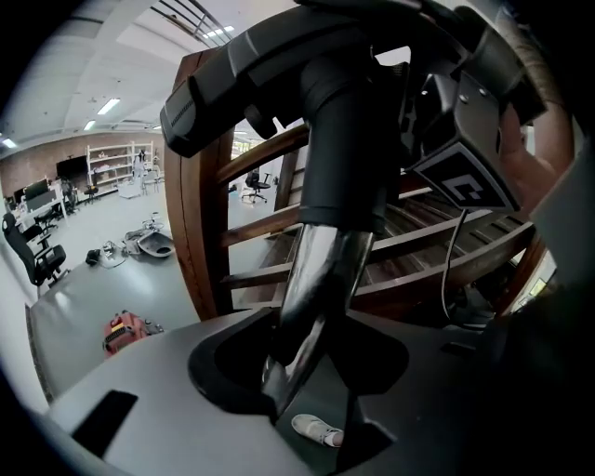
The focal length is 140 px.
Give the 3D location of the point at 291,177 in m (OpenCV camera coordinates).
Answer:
(-0.078, -0.771, 1.634)

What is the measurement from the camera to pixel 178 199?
0.34m

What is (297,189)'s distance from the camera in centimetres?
173.3

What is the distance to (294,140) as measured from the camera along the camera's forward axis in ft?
0.94

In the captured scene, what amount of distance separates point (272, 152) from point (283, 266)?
36.7cm

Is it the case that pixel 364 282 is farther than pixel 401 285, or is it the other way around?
pixel 364 282

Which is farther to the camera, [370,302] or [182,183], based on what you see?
[370,302]

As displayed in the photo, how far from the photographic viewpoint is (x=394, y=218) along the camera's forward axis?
4.261 ft

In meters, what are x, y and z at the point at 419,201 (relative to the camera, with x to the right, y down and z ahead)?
(1.474, -0.466, 1.351)

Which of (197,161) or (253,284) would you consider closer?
(197,161)

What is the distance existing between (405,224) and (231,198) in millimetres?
4285

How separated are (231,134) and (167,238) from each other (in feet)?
5.54

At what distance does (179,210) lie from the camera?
35.7 centimetres

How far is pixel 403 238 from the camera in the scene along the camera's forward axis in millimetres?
373

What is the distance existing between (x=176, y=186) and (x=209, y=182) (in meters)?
0.11

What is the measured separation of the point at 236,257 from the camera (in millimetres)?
1453

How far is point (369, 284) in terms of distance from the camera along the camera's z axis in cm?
63.4
